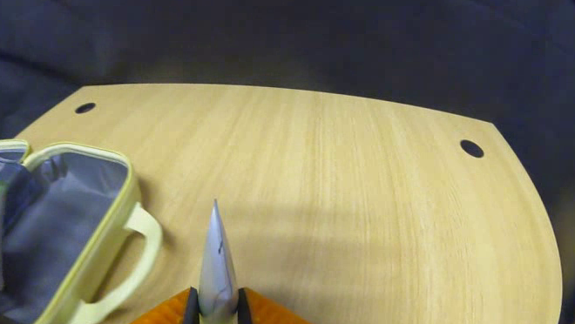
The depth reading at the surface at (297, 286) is 255 millimetres.
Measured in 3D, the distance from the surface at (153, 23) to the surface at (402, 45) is 476 millimetres.
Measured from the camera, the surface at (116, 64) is 533 millimetres away.
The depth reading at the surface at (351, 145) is 439 millimetres.
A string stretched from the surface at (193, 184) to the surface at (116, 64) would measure 440 millimetres.
